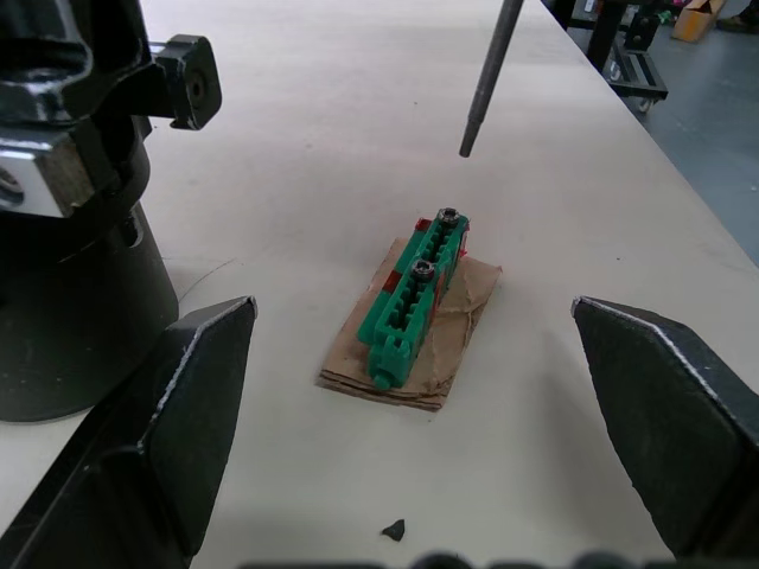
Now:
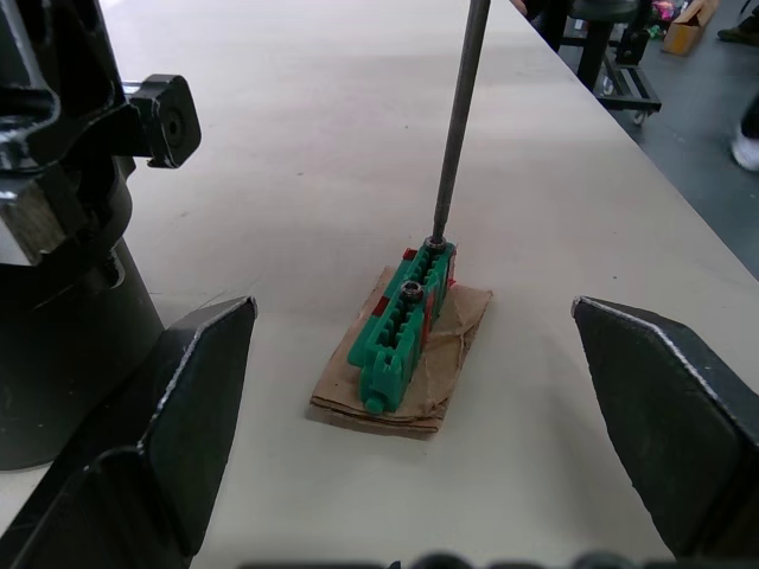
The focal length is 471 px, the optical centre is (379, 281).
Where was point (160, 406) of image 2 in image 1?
on the gripper
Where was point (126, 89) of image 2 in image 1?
[152, 48]
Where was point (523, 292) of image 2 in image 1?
[530, 271]
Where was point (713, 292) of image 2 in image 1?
[716, 279]
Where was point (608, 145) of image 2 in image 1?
[619, 130]
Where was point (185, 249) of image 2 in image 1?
[195, 215]
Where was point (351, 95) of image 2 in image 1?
[362, 67]
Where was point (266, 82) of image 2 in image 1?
[275, 49]
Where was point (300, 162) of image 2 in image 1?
[310, 133]
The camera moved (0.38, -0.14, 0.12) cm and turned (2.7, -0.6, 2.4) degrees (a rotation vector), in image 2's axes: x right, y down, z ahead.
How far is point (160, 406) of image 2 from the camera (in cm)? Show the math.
Same point in image 1: it moves with the camera, so can't triangulate
Depth ~ 5.9 cm
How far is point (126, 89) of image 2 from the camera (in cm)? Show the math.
Same point in image 1: (152, 48)
Lens distortion: small
With the camera's turn undone = (152, 48) rotated by (-2.7, 0.6, -2.4) degrees = (154, 85)
Shift in x = 154 - 126 = 28 px
Pixels from centre = 154 - 379 = -225 px
Depth = (focal length * move right - pixels from centre * move ahead) / shift = (471 * 0.38 - (-225) * 0.12) / 28 = (178.98 - (-27)) / 28 = 205.98 / 28 = 7.4 cm
